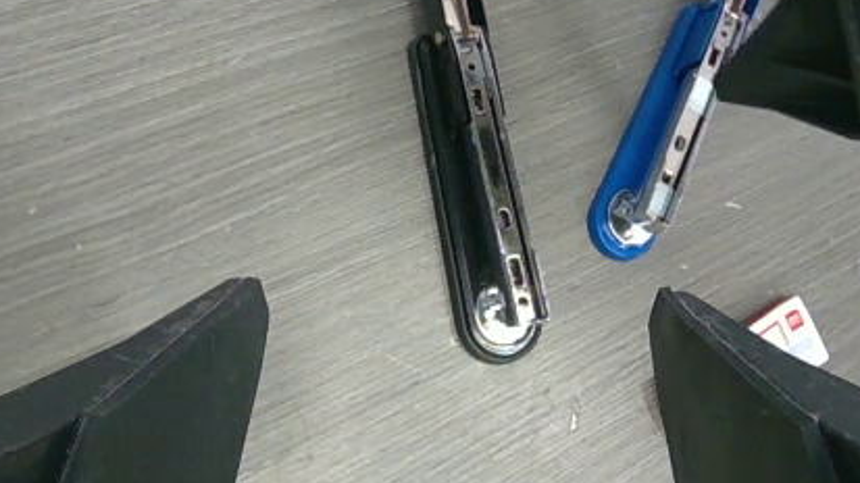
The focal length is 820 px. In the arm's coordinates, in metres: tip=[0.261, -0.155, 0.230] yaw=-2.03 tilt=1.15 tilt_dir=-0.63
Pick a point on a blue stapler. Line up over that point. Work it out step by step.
Blue stapler: pixel (640, 192)
Where the gripper would land: (278, 353)
Error right in the image ~ 0.167 m
Error up in the image ~ 0.082 m
Image right, in the arm's axes = (cos(yaw), sin(yaw)) = (cos(-2.03), sin(-2.03)) = (-0.443, -0.896)
Image up, in the arm's axes = (-sin(yaw), cos(yaw)) = (0.896, -0.443)
Move = error right * image right + error up * image up = 0.167 * (-0.443, -0.896) + 0.082 * (0.896, -0.443) = (-0.001, -0.186) m
Goal = tip + move = (0.261, -0.155) + (-0.001, -0.186) = (0.260, -0.341) m
Distance to move = sqrt((-0.001)**2 + (-0.186)**2) = 0.186 m
Already lined up (within 0.02 m)? 0.186 >= 0.02, so no
